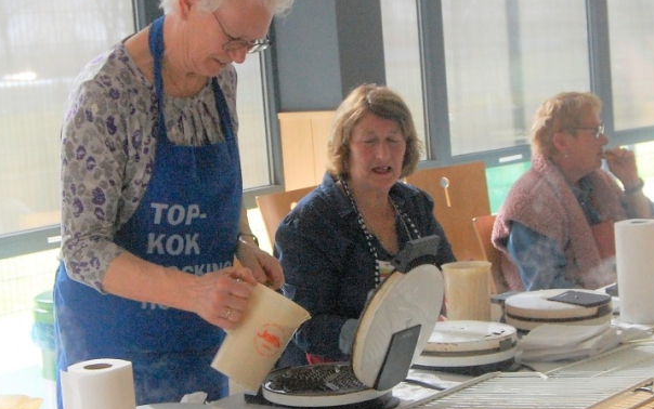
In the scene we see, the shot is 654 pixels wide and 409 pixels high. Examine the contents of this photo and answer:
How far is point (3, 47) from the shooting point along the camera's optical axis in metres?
3.77

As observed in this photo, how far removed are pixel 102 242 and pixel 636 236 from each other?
3.41ft

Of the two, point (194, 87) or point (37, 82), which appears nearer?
point (194, 87)

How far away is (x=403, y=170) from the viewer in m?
2.78

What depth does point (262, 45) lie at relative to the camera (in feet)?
6.95

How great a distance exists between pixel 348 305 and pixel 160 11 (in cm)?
198

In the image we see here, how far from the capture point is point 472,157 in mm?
5375

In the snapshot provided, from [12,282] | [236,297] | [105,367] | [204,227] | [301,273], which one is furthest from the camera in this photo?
[12,282]

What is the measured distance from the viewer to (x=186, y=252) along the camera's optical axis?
2.01 metres

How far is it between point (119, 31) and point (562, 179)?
1765 mm

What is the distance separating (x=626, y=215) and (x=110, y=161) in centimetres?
204

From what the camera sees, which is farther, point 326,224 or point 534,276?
point 534,276

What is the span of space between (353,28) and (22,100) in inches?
51.6

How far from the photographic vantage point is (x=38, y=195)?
3877 millimetres

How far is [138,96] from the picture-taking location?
196cm

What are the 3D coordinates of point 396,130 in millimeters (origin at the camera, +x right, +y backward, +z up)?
(167, -2691, 177)

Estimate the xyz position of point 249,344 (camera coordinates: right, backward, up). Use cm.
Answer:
(-12, -171, -21)

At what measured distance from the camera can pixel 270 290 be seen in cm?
170

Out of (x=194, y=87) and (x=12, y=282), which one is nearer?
(x=194, y=87)

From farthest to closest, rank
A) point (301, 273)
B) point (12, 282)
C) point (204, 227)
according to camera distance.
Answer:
1. point (12, 282)
2. point (301, 273)
3. point (204, 227)

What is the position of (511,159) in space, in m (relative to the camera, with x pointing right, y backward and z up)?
(0.92, -5.59, 0.22)

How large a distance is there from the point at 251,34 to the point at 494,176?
12.1 ft

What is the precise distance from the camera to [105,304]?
2007 mm
